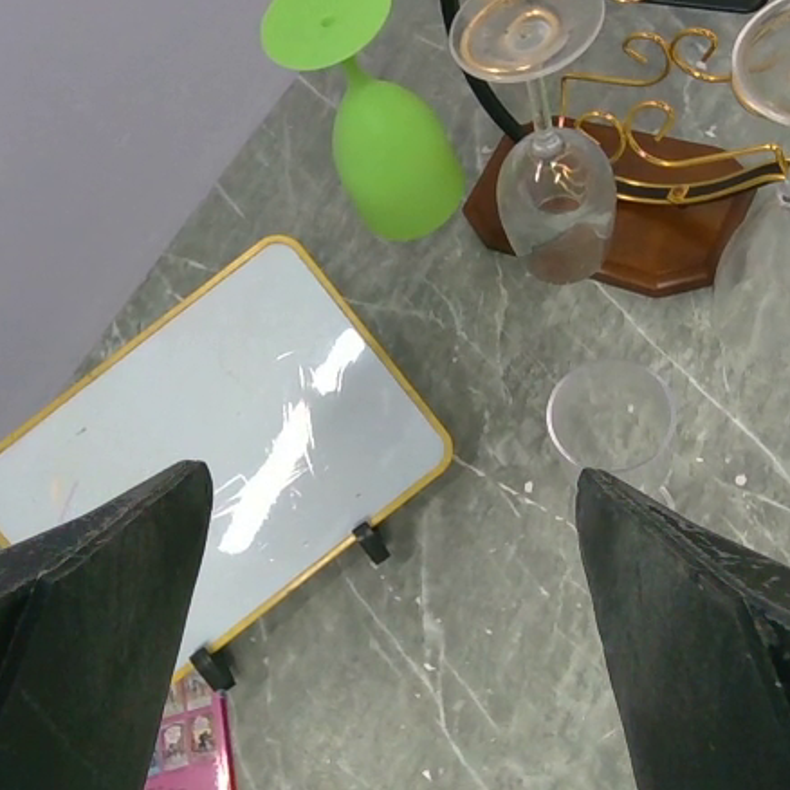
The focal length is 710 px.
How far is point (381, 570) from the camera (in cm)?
52.5
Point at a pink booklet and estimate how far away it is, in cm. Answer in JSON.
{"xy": [202, 769], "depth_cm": 50.5}
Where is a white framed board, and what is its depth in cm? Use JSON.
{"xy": [211, 408], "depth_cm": 50.4}
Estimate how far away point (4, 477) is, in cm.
49.5
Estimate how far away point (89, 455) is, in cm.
49.9
